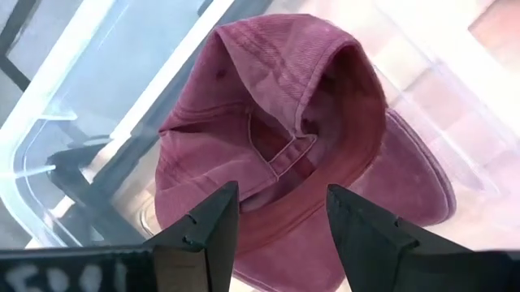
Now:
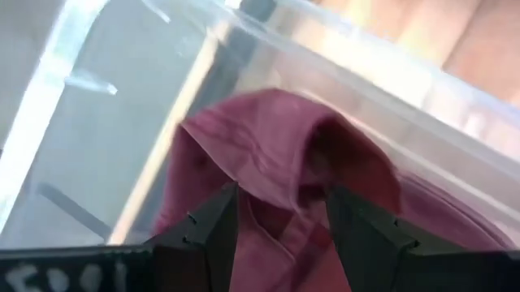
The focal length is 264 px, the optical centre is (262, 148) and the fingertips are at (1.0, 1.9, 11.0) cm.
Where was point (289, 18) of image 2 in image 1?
out of view
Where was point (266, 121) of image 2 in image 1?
[296, 40]
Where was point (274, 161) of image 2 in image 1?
[293, 77]
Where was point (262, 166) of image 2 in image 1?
[280, 81]
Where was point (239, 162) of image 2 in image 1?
[260, 76]
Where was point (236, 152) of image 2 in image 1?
[259, 66]
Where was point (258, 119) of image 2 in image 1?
[289, 38]
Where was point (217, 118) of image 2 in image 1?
[250, 31]
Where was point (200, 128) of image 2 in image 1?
[233, 38]
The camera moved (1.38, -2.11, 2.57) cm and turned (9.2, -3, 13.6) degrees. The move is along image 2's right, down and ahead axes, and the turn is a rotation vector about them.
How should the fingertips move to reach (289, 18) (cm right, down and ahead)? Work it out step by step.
Same point in image 1: out of view, so can't triangulate
Depth by eye ≈ 24.2 cm
Right of the camera = (x - centre x) * depth / focal length = (289 - 262) * 24.2 / 264 = 2.5 cm
Down from the camera = (y - centre y) * depth / focal length = (18 - 148) * 24.2 / 264 = -11.9 cm
From the fingertips = (right, down, depth) - fingertips = (2.5, -11.9, 24.2) - (1.0, 1.9, 11.0) = (1.5, -13.8, 13.2) cm
Is that point where the fingertips would close? no
